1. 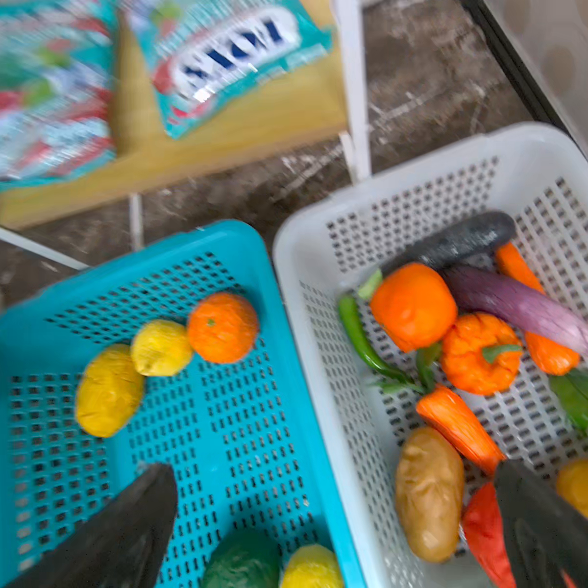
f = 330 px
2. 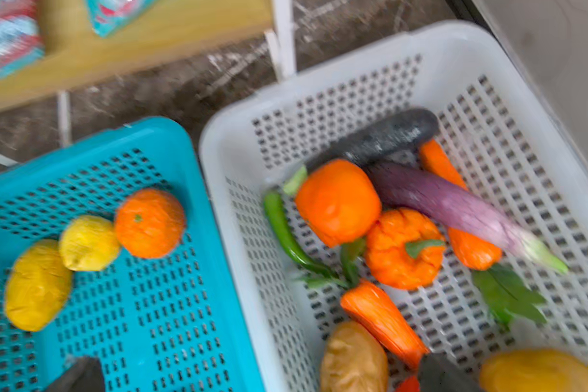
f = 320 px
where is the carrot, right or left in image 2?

Right.

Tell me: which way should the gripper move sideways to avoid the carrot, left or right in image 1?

Left.

